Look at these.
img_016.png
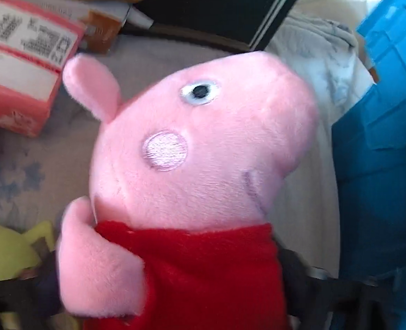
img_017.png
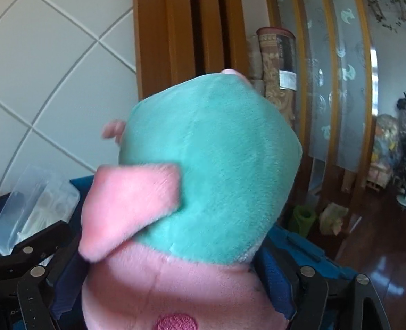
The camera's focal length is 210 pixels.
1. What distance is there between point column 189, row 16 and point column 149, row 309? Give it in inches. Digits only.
34.2
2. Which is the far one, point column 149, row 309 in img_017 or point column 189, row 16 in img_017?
point column 189, row 16 in img_017
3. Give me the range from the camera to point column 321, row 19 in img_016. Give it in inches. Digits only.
11.1
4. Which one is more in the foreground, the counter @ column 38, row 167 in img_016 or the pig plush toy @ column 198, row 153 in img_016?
pig plush toy
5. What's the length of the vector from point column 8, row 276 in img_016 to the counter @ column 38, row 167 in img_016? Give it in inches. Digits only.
3.2
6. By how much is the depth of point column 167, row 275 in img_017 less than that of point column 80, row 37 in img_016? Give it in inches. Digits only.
1.3
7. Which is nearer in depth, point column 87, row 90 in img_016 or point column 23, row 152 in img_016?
point column 87, row 90 in img_016
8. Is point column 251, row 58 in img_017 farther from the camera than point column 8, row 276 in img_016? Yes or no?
Yes.
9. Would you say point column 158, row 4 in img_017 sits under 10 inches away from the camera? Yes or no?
No.
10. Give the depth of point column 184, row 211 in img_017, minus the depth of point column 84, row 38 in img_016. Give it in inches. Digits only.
-1.6
